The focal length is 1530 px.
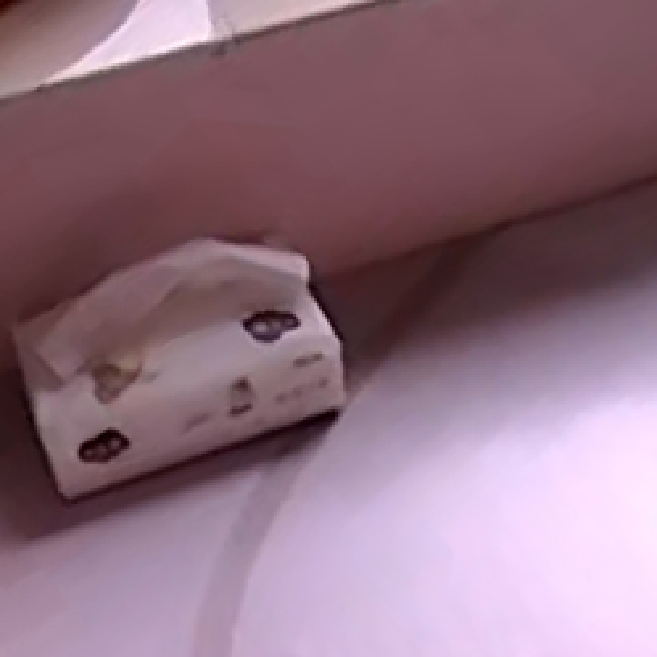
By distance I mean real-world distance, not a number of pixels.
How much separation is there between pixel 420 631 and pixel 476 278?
9.61 inches

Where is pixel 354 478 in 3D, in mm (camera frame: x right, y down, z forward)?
(14, 78, 796)

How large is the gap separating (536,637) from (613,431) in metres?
0.127

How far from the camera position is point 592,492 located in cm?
77.3

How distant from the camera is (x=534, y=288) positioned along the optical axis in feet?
2.922

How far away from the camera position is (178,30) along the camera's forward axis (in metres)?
0.791

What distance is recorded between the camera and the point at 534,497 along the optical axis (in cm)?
77.2

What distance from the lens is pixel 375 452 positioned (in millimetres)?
808

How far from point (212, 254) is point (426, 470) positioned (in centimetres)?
15.7

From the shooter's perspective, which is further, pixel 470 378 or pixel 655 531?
pixel 470 378

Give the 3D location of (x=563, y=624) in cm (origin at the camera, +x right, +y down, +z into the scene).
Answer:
(11.2, 14.1, 73.2)

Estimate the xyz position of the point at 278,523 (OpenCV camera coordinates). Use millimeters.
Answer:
(-26, 100, 786)

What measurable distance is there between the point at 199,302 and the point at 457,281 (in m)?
0.182

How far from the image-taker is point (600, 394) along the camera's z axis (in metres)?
0.816

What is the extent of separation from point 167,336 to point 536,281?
23.6cm

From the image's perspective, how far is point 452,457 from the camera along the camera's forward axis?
2.611 ft

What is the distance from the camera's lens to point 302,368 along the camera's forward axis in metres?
0.785

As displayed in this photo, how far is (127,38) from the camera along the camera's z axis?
30.90 inches

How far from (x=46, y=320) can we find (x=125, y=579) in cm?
13.5
